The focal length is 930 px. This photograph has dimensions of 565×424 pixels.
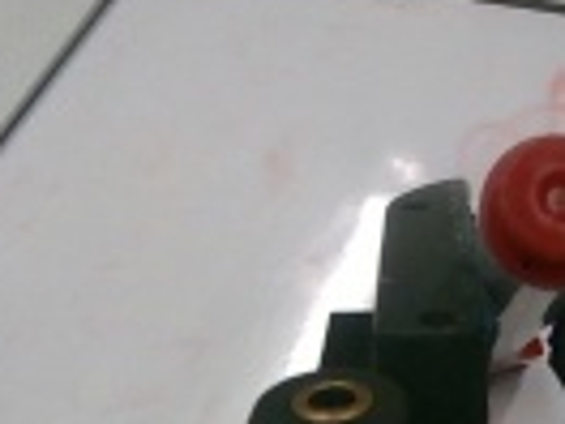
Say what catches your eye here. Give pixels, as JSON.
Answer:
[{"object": "red marker", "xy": [550, 212]}]

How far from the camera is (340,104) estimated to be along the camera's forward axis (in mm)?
227

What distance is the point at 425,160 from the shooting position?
0.691ft

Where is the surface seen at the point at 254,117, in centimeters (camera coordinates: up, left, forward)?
(2.2, 0.5, 23.0)

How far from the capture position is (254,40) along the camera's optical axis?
0.249m

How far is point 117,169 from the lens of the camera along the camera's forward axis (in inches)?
9.00

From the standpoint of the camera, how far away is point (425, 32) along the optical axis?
23.9 cm

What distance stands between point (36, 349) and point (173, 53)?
3.47 inches

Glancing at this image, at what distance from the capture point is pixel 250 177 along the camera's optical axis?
0.218m

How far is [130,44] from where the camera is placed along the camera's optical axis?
0.257 meters

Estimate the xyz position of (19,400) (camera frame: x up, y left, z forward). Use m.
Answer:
(-0.037, 0.050, 0.192)

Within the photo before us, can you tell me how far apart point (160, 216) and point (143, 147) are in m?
0.023

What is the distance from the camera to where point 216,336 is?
0.628 feet
